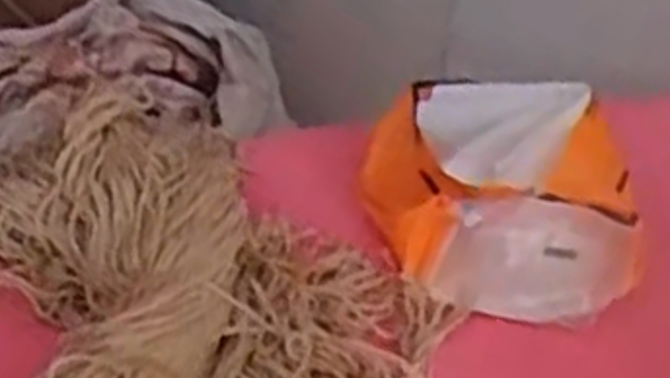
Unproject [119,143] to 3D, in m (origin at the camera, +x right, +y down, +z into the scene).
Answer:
(-0.104, -0.022, 0.612)

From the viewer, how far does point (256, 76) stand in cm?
121.7

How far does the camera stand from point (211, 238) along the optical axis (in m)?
0.560

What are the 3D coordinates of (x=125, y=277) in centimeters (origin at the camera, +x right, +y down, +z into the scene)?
(-9.0, 3.8, 53.9)

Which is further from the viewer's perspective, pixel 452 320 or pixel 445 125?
pixel 445 125

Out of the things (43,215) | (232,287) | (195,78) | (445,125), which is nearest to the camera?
(232,287)

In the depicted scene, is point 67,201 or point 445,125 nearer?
point 67,201

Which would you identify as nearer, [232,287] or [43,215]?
[232,287]

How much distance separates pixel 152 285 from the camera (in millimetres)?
531

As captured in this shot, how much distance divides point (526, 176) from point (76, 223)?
0.712ft

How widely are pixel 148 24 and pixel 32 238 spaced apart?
0.658m

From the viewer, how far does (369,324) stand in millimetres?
588

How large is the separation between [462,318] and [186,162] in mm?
151

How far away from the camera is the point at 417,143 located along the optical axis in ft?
2.269

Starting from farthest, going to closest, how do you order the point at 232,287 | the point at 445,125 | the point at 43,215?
the point at 445,125
the point at 43,215
the point at 232,287

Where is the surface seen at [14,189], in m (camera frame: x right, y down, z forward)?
(-0.158, 0.000, 0.620)

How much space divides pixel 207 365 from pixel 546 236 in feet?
0.655

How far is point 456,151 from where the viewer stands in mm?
645

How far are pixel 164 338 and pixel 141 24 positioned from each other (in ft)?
2.512

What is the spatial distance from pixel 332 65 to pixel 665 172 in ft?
2.052

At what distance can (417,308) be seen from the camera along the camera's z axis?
1.986 ft

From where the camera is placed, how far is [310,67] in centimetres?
133.2

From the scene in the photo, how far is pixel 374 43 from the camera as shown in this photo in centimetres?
128.2
